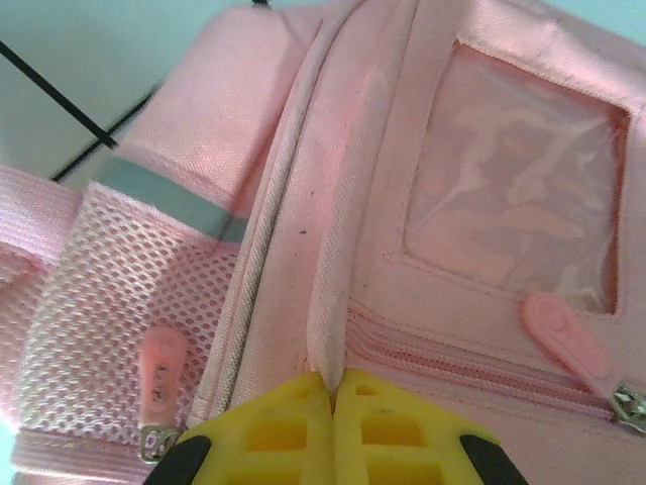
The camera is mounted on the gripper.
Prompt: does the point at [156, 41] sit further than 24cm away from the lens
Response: Nope

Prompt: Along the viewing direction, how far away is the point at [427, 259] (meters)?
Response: 0.152m

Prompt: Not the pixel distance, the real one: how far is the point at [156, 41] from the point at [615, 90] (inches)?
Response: 8.6in

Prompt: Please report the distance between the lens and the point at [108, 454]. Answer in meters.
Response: 0.112m

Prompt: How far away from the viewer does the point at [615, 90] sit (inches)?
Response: 7.5in

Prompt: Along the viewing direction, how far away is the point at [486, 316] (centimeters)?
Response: 15.0cm

